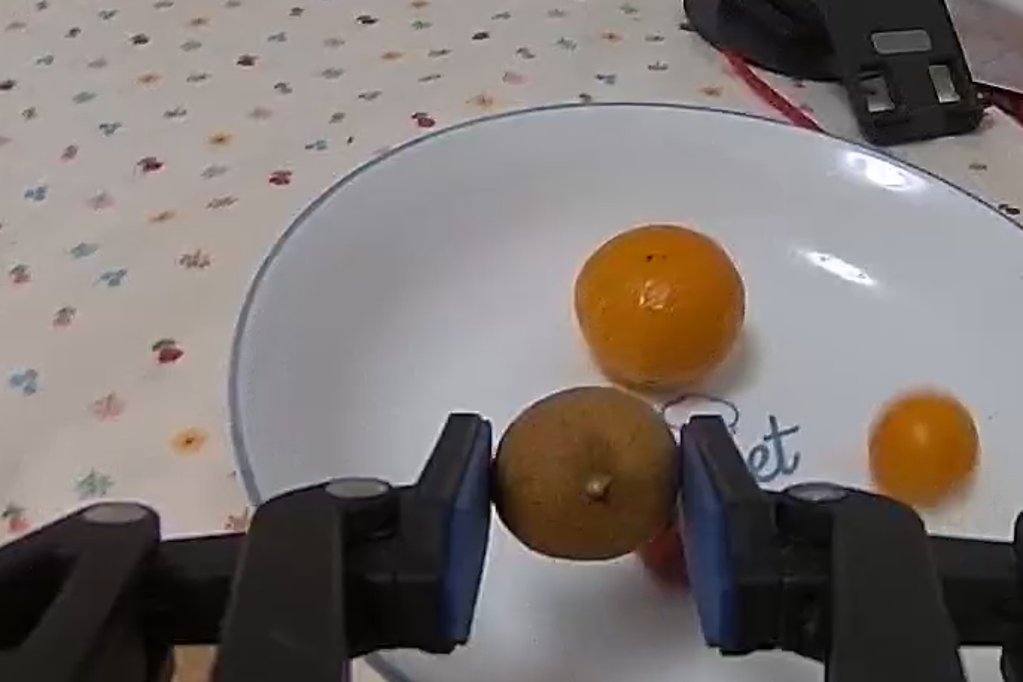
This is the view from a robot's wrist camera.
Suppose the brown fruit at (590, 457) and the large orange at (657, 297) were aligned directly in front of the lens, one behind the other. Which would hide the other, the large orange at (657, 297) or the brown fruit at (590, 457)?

The brown fruit.

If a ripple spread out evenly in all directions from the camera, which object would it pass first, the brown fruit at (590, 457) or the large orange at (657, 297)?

The brown fruit.

